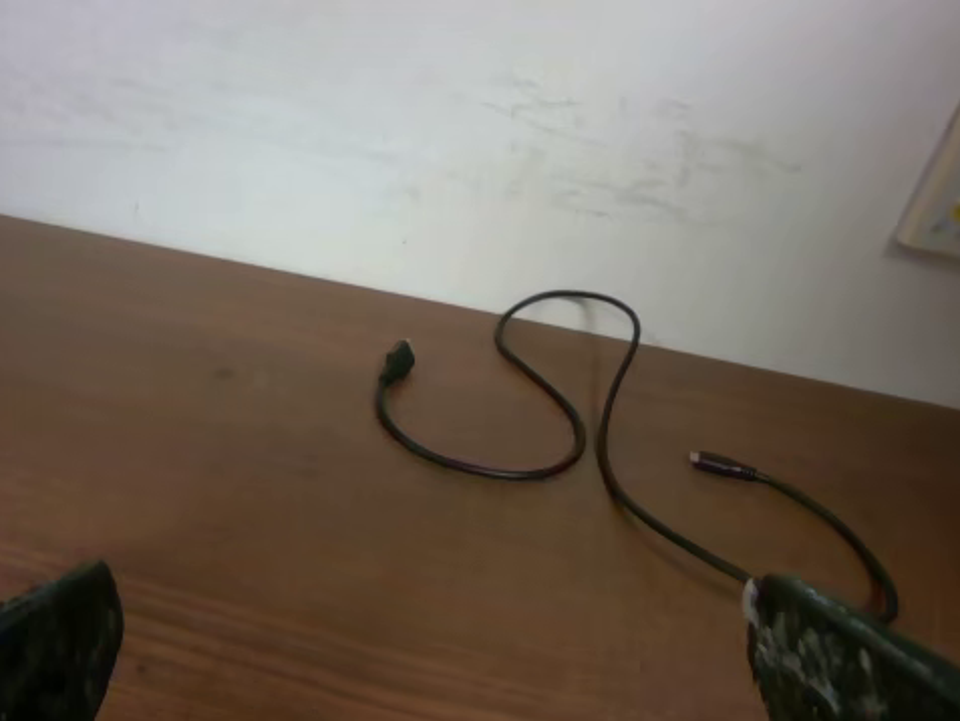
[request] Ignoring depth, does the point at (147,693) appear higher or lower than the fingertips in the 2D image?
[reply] Lower.
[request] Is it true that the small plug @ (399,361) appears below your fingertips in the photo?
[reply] No.
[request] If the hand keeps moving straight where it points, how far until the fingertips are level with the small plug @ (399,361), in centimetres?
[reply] 38.1 centimetres.
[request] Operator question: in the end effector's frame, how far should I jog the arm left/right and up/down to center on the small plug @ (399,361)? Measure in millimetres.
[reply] Left: 34 millimetres; down: 135 millimetres.
